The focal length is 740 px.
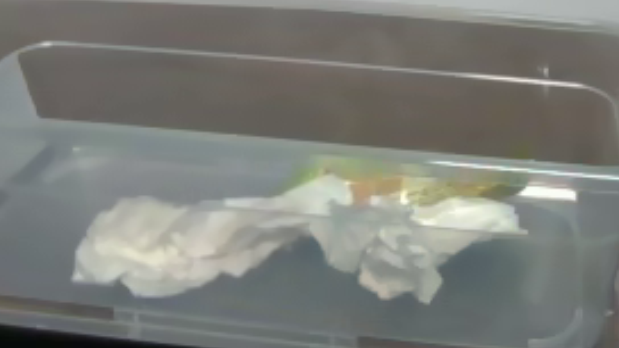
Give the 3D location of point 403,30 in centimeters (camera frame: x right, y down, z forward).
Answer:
(4.7, -7.0, 35.9)

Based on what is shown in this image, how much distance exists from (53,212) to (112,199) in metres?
0.029

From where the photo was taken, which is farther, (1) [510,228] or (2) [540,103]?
(2) [540,103]

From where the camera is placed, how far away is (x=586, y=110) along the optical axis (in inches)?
13.74

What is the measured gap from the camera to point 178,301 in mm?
340

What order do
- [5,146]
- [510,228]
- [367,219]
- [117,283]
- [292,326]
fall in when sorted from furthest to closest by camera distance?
1. [117,283]
2. [292,326]
3. [5,146]
4. [367,219]
5. [510,228]

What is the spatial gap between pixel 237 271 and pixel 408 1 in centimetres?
35.6

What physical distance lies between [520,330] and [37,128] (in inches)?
7.73

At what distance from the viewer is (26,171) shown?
1.003 ft

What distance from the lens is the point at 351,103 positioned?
0.394m

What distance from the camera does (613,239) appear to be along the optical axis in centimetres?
24.8

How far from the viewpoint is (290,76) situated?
395 millimetres

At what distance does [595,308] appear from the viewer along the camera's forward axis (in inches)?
10.89

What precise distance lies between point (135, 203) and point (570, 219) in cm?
16.5

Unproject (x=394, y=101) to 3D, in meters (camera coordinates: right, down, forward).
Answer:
(0.045, -0.038, 0.385)

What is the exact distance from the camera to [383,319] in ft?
1.005

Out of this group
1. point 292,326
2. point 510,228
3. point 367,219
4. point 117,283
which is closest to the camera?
point 510,228

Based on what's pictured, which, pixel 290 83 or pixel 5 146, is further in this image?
pixel 290 83

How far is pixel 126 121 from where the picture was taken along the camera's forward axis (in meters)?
0.446

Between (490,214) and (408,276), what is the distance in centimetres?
5.0

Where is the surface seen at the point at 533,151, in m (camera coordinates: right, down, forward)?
(0.119, -0.012, 0.379)

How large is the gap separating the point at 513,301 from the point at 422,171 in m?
0.070

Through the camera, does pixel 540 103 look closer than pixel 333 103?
Yes
